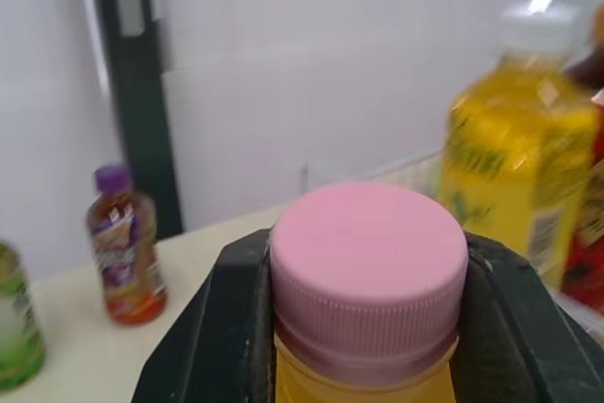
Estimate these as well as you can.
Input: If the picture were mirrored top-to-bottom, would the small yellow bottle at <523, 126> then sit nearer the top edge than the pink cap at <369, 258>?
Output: no
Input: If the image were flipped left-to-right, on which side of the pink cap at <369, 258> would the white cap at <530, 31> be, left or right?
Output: left
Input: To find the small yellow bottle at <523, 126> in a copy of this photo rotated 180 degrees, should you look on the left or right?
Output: left
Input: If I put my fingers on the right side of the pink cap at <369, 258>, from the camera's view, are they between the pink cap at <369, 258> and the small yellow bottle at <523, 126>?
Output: yes
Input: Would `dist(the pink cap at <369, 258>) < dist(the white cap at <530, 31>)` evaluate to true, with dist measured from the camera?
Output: yes
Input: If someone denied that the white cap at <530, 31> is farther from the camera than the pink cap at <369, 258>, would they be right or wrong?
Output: wrong
